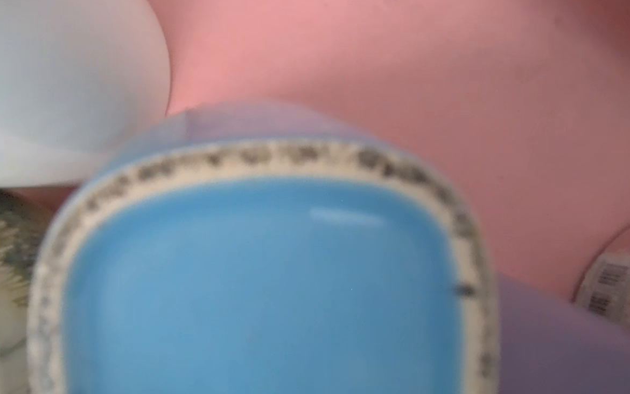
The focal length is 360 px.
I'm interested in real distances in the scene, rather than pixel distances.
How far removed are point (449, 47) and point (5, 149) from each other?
14.5 centimetres

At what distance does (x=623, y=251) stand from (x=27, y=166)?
0.639 ft

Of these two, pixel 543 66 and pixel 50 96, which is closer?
pixel 50 96

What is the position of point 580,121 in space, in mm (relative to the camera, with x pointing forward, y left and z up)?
(153, -92, 24)

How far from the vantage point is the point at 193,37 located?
140 mm

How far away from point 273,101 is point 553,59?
99mm

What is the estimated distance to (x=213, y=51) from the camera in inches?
5.54

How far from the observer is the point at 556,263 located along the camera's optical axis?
15.5 centimetres

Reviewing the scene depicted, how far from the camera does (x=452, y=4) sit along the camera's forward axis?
14.7 cm

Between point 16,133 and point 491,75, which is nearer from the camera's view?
point 16,133

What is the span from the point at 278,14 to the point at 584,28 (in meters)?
0.106

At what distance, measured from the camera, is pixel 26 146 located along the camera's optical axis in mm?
81

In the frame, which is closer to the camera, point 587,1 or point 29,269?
point 29,269

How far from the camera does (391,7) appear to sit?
146 millimetres

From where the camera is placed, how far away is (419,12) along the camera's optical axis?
5.78 inches

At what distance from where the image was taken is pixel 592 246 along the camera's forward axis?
15.6 centimetres

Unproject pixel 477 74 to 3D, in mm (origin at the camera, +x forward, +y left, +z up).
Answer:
(149, -56, 40)

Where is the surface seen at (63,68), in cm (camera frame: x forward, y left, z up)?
(8.1, 6.0, 2.9)

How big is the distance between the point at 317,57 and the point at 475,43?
5.6 centimetres

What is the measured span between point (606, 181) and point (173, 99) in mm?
164

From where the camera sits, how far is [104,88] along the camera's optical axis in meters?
0.097
